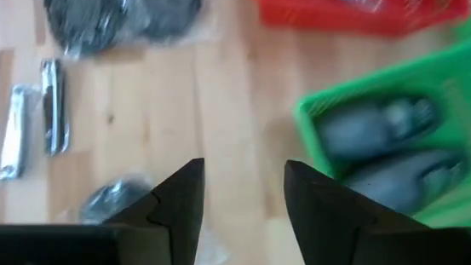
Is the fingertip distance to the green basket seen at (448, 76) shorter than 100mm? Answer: no
